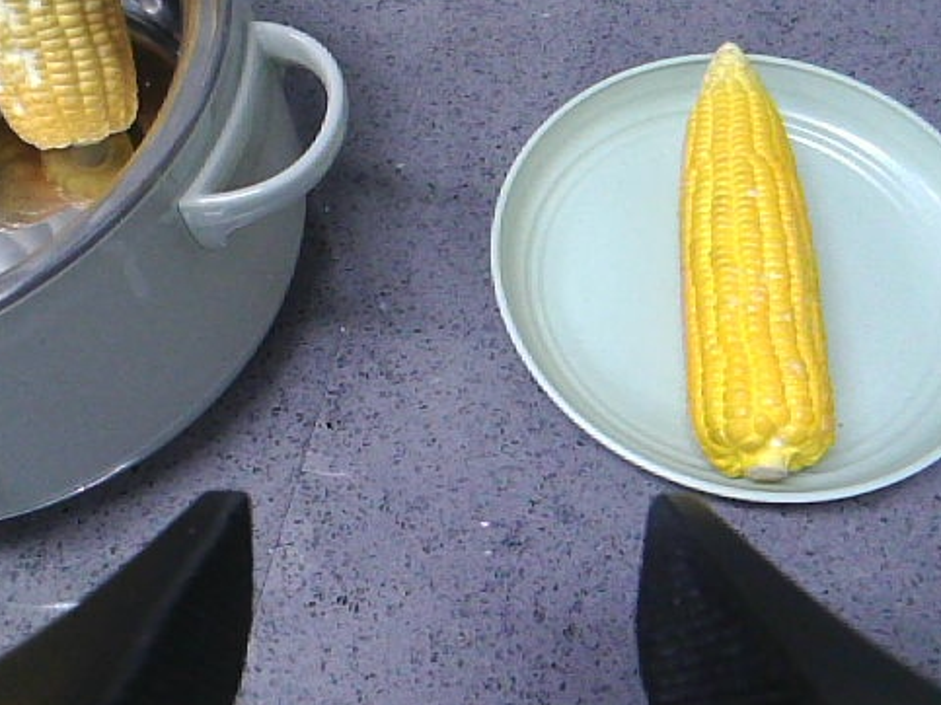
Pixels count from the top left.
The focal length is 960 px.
[request] Were the corn at <758, 372> dragged directly toward the gripper, would it drift right or left in this view?
[reply] left
[request] Would a gripper entering from the left border of the photo reach the corn at <758, 372> sooner than one entering from the right border?
[reply] no
[request] To move the pot at <18, 357> toward the frame edge it is already nearest, should the wrist yaw right or left?
[reply] right
[request] If you faced the camera, which of your ears, left or right, would be farther from the green plate at <924, 298>?
[reply] right
